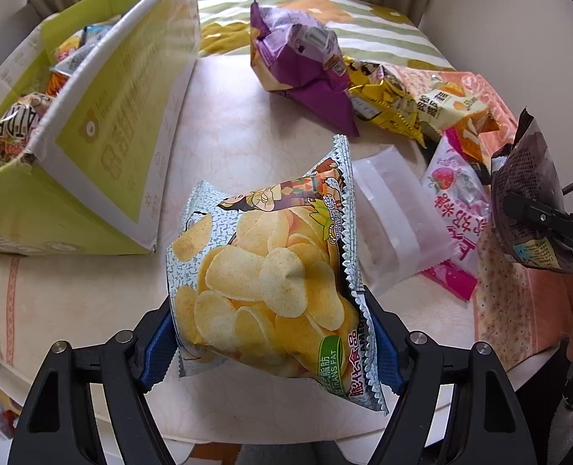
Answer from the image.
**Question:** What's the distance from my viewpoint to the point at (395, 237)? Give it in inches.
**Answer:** 5.7

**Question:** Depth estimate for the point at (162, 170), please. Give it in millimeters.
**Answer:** 162

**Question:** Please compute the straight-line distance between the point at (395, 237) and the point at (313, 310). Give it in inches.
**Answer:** 3.7

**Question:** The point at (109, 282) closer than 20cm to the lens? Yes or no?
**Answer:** Yes.

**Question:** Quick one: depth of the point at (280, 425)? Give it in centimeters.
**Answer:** 11.6

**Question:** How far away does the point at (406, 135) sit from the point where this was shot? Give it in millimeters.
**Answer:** 192

